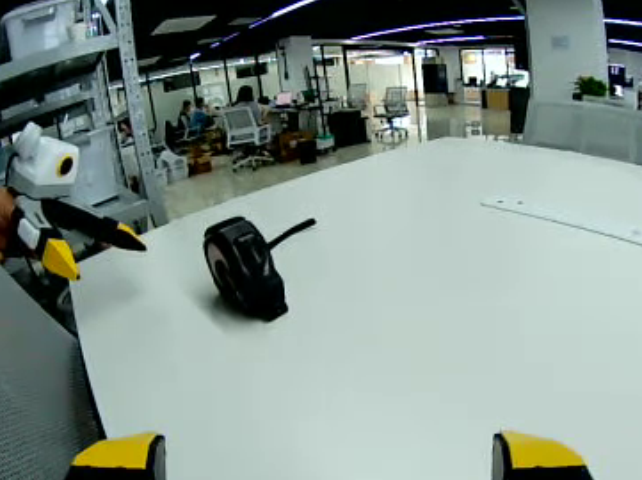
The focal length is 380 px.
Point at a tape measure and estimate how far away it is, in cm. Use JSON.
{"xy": [246, 265], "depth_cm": 33.3}
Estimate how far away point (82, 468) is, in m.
0.101
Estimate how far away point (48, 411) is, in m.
0.219
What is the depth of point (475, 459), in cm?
18.8
